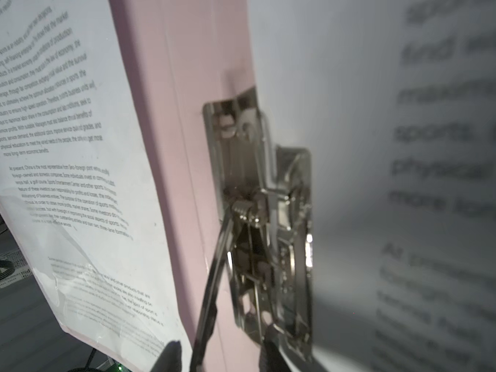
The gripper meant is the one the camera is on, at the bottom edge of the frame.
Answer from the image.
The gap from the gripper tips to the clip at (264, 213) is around 0.056 m.
